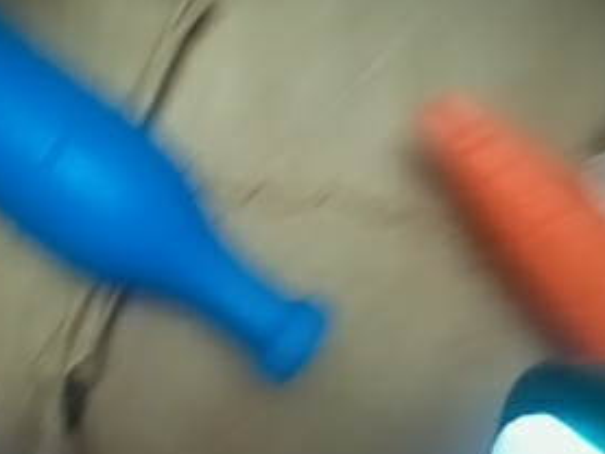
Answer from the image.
Operator: Which of pixel column 110, row 3 and the blue bottle at column 62, row 173 is the camera farther from? Answer in a sentence.
Robot: Pixel column 110, row 3 is farther.
Operator: What's the z-distance of the orange toy carrot at column 573, row 249 from the camera? Answer in a sentence.
Robot: I'd say 0.151m.
Operator: Can you tell if pixel column 256, row 293 is more than 0.3m away from the camera?
Robot: no
Operator: So how far away from us is pixel column 197, row 420 in this picture? Tell me briefly.
Robot: 0.167m.
Operator: Can you measure the blue bottle at column 62, row 173 to the orange toy carrot at column 573, row 249? Tell me briefly.
Robot: Roughly 0.101m.
Operator: Order pixel column 132, row 197 and pixel column 230, row 437 by distance to the camera: which is closest? Tell me briefly.
Robot: Closer: pixel column 132, row 197
Operator: Please compute the straight-line distance between pixel column 197, row 420 and pixel column 68, row 284. Tell me briefly.
Robot: Looks like 0.043m.
